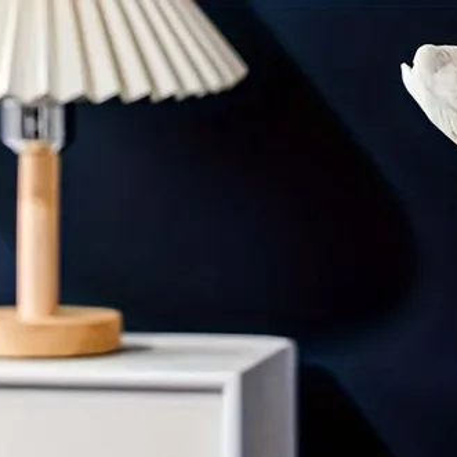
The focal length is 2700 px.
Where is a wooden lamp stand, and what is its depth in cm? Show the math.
Position in the image: (36, 258)
Edges: (36, 107), (36, 355)
Size in the image = 355 − 107 = 248 px
Real size ≈ 17.9 cm
Distance = focal length × real size / size in the image = 2700 × 17.9 / 248 = 194.9 cm
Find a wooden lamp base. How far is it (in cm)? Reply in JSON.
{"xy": [37, 333], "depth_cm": 188.3}
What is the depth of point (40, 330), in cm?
188.2
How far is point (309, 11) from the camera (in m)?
2.144
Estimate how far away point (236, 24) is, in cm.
215.2
